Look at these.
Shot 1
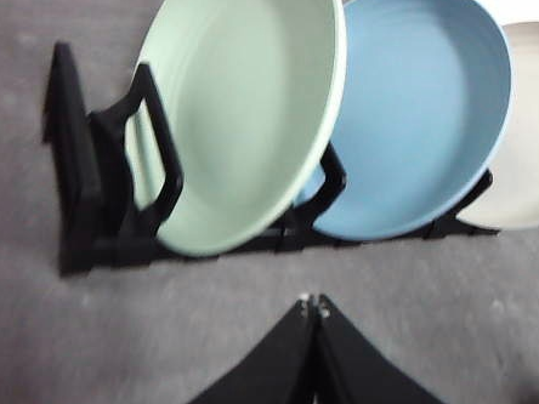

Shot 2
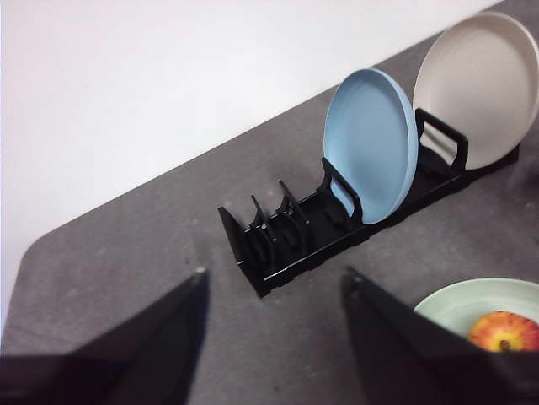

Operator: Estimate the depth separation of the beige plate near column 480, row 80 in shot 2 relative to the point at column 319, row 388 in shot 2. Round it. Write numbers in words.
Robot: Eleven centimetres
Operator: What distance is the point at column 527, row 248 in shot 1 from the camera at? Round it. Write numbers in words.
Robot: Fifty-five centimetres
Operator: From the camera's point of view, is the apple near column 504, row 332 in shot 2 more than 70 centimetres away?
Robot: No
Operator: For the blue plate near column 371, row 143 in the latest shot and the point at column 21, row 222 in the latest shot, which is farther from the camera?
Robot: The point at column 21, row 222 in the latest shot
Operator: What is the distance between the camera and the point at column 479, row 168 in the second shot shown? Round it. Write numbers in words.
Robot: Fifty-one centimetres
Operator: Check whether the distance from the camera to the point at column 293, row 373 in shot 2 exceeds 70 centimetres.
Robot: No
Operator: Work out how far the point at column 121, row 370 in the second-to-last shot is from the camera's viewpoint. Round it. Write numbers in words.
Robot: Thirty-two centimetres
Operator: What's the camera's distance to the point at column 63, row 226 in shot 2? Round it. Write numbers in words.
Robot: Eighty-one centimetres
